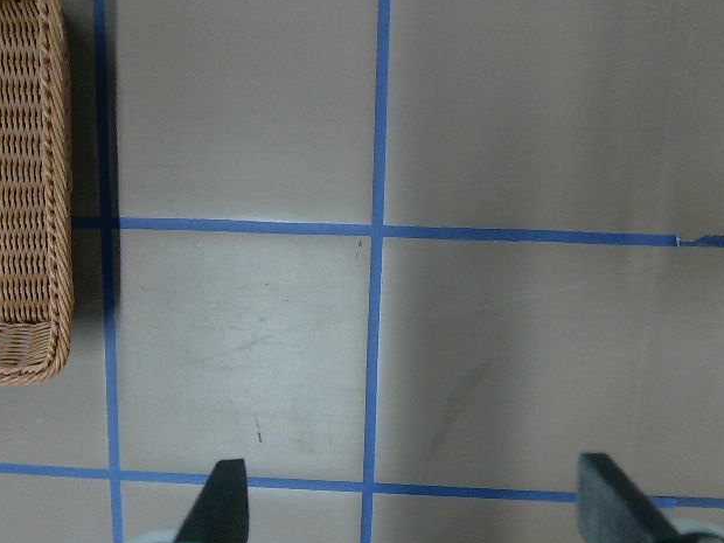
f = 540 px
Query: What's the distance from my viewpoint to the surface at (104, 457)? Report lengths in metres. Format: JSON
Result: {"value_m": 0.508}
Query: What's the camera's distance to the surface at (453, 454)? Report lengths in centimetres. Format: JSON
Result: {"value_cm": 49.0}
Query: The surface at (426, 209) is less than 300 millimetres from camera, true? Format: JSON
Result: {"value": false}
